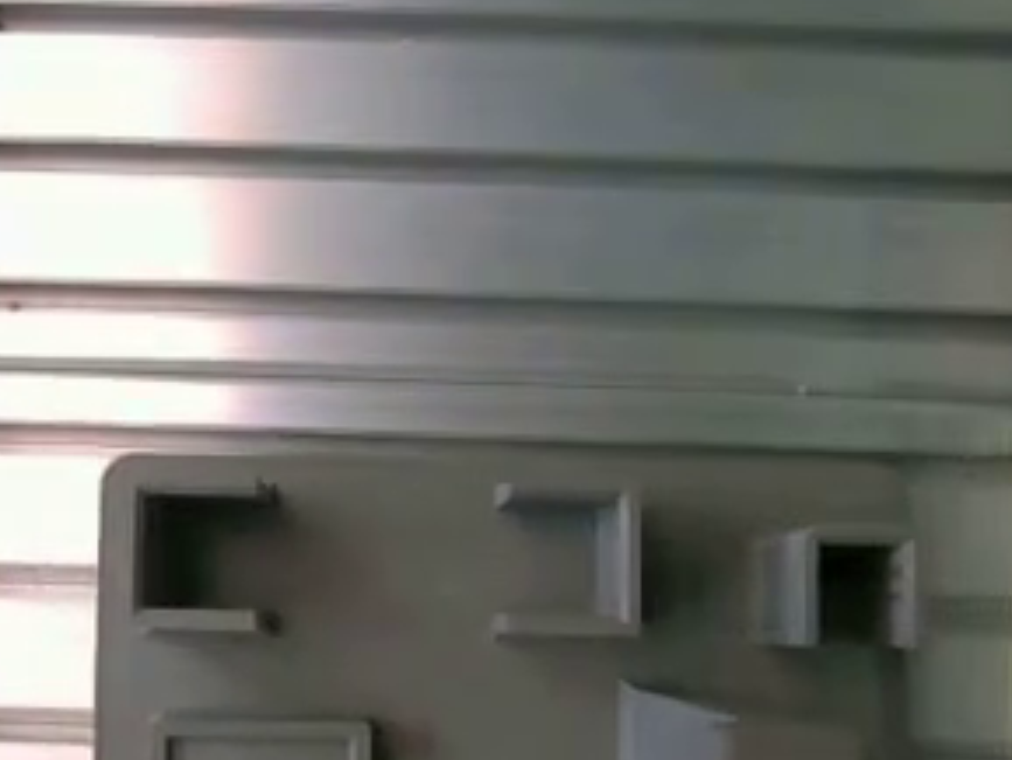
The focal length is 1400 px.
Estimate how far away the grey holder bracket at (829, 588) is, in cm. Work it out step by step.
Real size ~ 4.2 cm
Edges: (754, 588), (915, 588)
Size in pixels = 915 - 754 = 161 px
Depth = focal length * real size / size in pixels = 1400 * 4.2 / 161 = 36.5 cm
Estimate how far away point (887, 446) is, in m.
0.383
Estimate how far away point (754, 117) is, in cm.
38.7
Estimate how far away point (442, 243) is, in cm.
38.8
